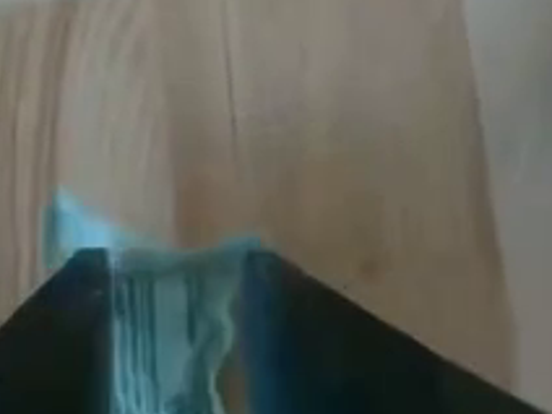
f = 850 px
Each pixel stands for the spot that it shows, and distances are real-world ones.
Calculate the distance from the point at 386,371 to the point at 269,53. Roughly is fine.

6 centimetres.

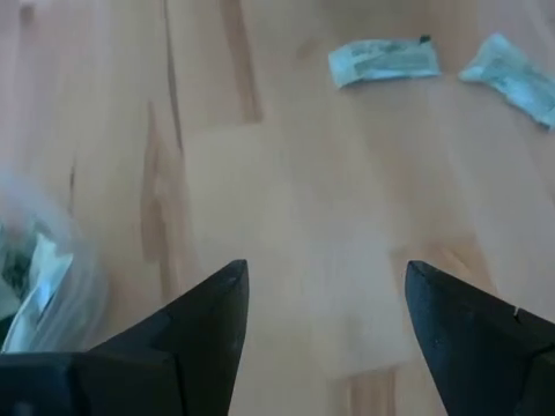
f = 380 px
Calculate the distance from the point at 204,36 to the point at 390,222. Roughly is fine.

15 centimetres.

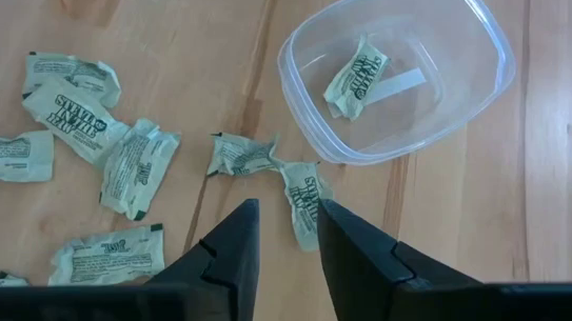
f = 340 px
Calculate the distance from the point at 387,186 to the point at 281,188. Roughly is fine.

7 centimetres.

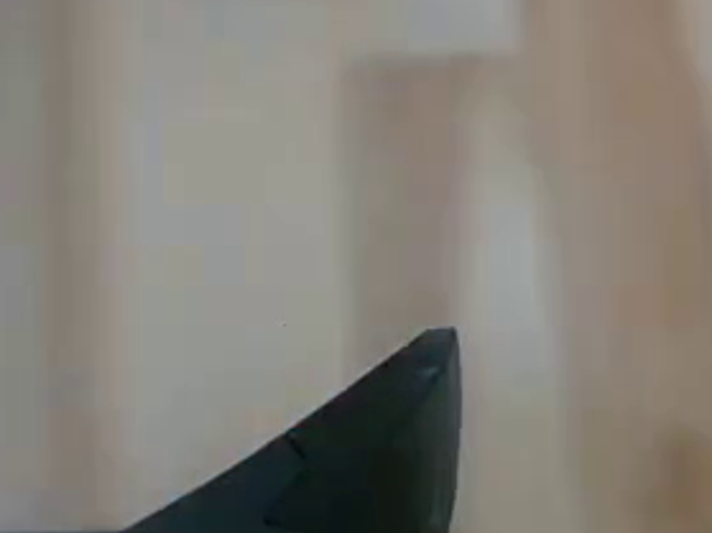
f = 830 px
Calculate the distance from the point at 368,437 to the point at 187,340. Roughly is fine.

11 centimetres.

